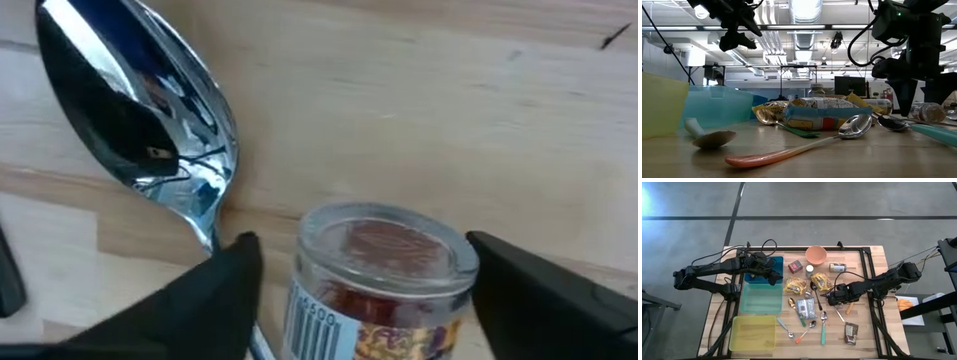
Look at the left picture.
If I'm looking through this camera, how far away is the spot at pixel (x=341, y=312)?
8.2 cm
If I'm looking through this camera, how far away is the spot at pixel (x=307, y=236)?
9.0 cm
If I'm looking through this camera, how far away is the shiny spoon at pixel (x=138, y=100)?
9.6 cm
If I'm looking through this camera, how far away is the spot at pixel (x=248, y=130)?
11.6 cm
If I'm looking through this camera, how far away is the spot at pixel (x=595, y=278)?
11.2 cm
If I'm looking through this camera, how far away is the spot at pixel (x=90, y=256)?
13.6 cm
